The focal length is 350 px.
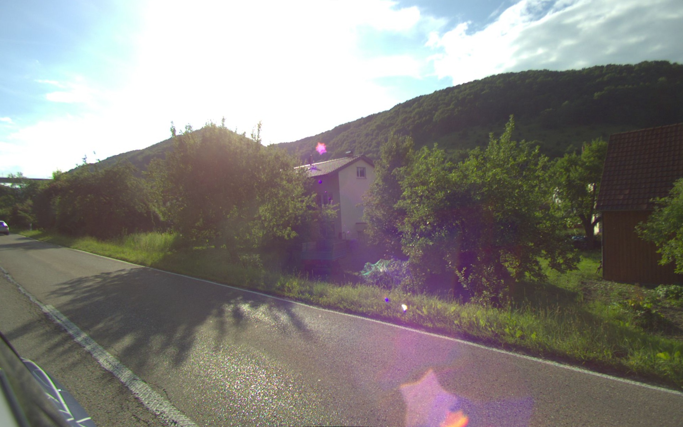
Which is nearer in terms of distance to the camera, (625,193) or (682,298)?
(682,298)

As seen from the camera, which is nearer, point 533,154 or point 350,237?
point 533,154

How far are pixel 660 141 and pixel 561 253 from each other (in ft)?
55.5

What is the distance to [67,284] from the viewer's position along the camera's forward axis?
7991 mm

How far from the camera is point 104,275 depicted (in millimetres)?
9307

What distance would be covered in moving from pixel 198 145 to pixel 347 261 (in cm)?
1337

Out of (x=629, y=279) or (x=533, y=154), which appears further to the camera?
(x=629, y=279)

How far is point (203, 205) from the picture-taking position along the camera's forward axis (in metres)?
13.9

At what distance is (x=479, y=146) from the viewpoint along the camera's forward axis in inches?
385

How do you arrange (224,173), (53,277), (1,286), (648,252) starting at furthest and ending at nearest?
(648,252) → (224,173) → (53,277) → (1,286)

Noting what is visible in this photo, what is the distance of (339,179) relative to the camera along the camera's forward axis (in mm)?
33367

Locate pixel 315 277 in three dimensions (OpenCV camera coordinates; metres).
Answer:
(-1.04, 3.23, 18.20)

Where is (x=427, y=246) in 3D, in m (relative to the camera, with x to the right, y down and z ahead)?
(1.89, 0.69, 7.40)

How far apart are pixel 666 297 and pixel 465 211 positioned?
14.6 metres

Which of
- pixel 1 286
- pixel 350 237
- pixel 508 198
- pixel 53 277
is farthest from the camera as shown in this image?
pixel 350 237

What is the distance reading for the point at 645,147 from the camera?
18.9m

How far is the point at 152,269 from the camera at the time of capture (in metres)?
10.5

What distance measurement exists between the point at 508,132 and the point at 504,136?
16.7 inches

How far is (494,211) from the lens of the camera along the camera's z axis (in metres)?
7.70

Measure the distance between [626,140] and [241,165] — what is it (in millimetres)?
21124

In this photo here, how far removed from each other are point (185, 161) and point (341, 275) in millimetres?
9345

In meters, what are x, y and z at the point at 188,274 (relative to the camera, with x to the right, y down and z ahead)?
(-3.88, 1.59, 9.35)

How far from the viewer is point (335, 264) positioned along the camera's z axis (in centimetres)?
1829
